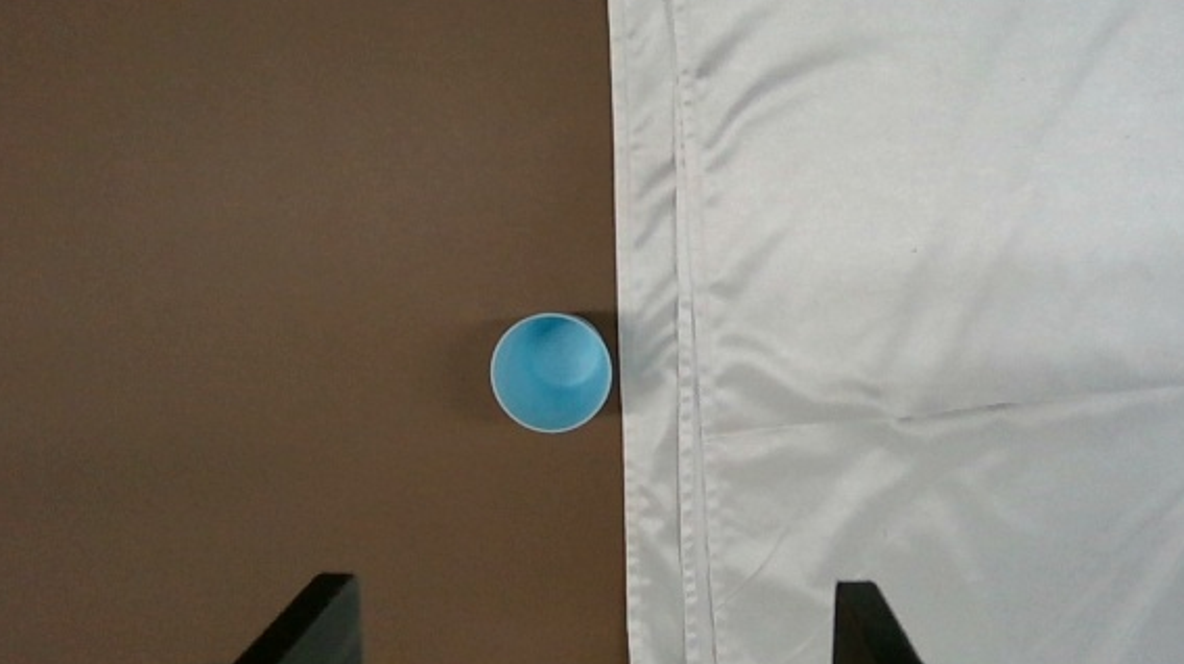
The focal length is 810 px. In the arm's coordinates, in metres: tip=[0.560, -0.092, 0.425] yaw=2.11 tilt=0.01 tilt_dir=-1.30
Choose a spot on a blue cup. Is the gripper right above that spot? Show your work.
Blue cup: pixel (552, 360)
Where the gripper would land: (640, 346)
Error right in the picture ≈ -0.066 m
Error up in the picture ≈ -0.008 m
Picture right, in the arm's axes = (cos(yaw), sin(yaw)) = (cos(2.11), sin(2.11)) = (-0.513, 0.858)
Picture up, in the arm's axes = (-sin(yaw), cos(yaw)) = (-0.858, -0.513)
Move = error right · picture right + error up · picture up = -0.066 · (-0.513, 0.858) + (-0.008) · (-0.858, -0.513) = (0.041, -0.053) m
Target = tip + move = (0.560, -0.092) + (0.041, -0.053) = (0.601, -0.145) m
Length of the move = √(0.041² + (-0.053)²) = 0.067 m
Lined up (within 0.02 m)? 0.067 ≥ 0.02, so no
